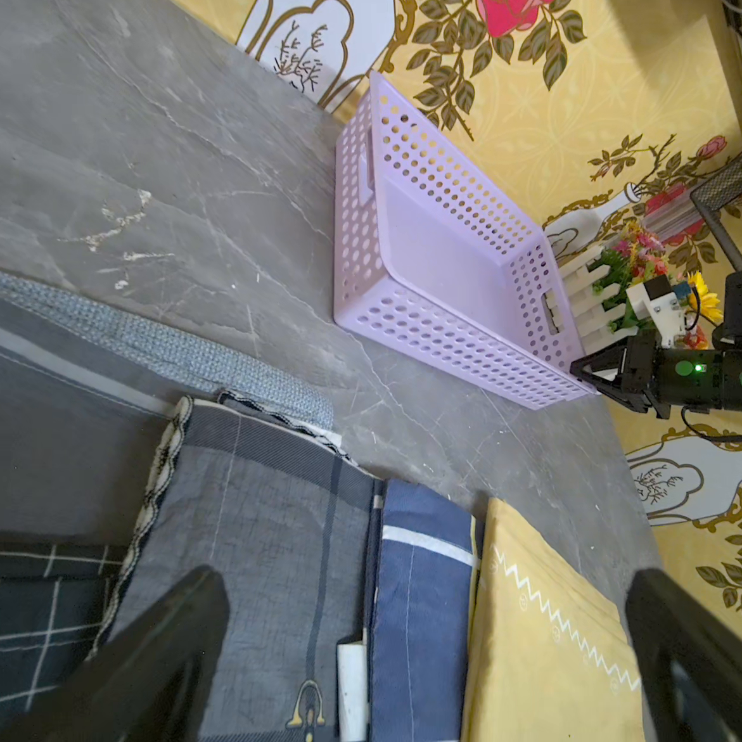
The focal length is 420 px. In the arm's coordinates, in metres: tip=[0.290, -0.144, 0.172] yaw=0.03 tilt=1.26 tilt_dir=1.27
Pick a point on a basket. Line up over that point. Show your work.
Basket: at (454, 341)
Spot straight below the gripper: (154, 644)
Offset right in the picture ≈ 0.161 m
Offset up in the picture ≈ 0.223 m
Picture right, in the arm's axes = (cos(yaw), sin(yaw)) = (cos(0.03), sin(0.03)) = (1.000, 0.030)
Picture up, in the arm's axes = (-sin(yaw), cos(yaw)) = (-0.030, 1.000)
Move = offset right · picture right + offset up · picture up = 0.161 · (1.000, 0.030) + 0.223 · (-0.030, 1.000) = (0.154, 0.228) m
New position = tip + move = (0.290, -0.144) + (0.154, 0.228) = (0.444, 0.084) m
Distance to move = √(0.154² + 0.228²) = 0.275 m
Already lined up (within 0.02 m)? 0.275 ≥ 0.02, so no
